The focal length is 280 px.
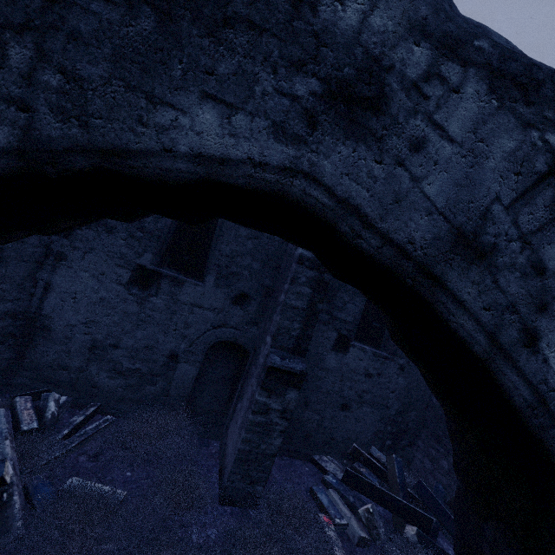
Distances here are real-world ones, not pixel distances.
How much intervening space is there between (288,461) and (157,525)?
121 inches

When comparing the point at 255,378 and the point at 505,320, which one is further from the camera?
the point at 255,378

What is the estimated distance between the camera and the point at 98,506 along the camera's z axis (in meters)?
2.98

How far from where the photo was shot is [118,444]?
431cm

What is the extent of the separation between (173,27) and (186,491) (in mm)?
4637

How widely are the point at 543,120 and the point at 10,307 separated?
257 inches

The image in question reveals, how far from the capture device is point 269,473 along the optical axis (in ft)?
13.7

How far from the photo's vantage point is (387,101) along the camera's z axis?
120cm

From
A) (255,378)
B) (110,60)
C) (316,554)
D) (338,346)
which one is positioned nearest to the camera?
(110,60)

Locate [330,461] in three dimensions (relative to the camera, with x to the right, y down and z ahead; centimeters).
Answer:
(111, 383, 577)

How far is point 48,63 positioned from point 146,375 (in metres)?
5.10

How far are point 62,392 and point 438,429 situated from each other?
24.2 feet

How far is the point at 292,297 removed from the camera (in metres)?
4.39

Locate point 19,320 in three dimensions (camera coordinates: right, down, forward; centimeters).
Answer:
(-430, 71, 462)

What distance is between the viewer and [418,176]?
126 cm

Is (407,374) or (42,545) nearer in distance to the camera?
(42,545)

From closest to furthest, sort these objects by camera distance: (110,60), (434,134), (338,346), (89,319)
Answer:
(110,60) < (434,134) < (89,319) < (338,346)

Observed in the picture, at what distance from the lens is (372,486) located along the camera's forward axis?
4.99m

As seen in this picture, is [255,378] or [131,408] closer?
[255,378]

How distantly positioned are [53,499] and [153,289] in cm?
304

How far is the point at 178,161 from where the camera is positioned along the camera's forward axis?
3.81ft

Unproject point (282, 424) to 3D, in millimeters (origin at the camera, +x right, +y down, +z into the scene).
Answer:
(72, 2206, 4164)

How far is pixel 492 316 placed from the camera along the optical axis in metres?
1.31
